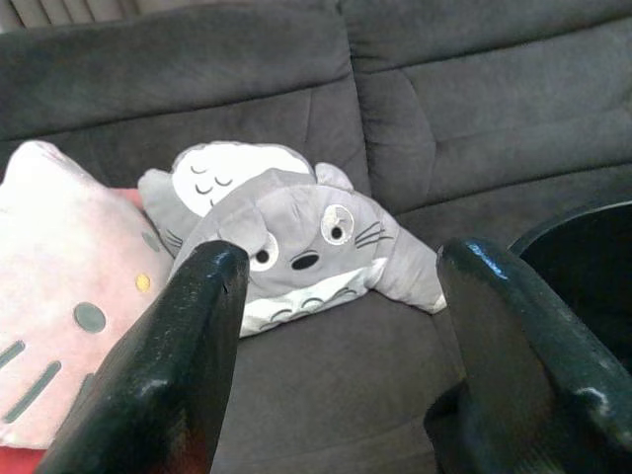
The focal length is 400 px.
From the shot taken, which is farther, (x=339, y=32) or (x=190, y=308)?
(x=339, y=32)

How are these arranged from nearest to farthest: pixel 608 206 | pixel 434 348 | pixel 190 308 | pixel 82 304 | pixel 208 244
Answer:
pixel 190 308
pixel 208 244
pixel 608 206
pixel 82 304
pixel 434 348

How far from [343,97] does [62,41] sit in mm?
594

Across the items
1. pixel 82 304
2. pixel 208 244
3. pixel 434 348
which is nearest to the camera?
pixel 208 244

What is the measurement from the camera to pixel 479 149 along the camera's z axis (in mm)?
836

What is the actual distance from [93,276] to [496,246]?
537 millimetres

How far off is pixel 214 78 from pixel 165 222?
34.7cm

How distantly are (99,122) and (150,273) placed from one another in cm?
44.7

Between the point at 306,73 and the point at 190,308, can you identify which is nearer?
the point at 190,308

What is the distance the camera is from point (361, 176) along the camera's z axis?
0.87m

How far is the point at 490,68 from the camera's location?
832mm

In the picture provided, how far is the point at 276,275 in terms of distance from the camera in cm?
55.0

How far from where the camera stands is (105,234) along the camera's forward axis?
564mm

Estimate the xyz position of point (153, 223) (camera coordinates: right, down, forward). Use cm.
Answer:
(-28.5, -1.9, 68.9)

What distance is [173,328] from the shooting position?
0.06m

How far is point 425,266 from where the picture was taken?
62.5 cm

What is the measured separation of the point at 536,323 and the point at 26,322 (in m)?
0.53

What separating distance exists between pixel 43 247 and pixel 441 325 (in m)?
0.55

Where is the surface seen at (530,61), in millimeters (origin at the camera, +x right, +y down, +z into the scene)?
(442, -361, 829)

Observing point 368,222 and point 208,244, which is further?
point 368,222

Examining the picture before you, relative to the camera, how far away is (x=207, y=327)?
0.07 meters

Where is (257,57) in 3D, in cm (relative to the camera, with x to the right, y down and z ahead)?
(-12.7, -36.2, 81.9)

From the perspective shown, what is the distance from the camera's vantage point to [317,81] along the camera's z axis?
84.7 centimetres
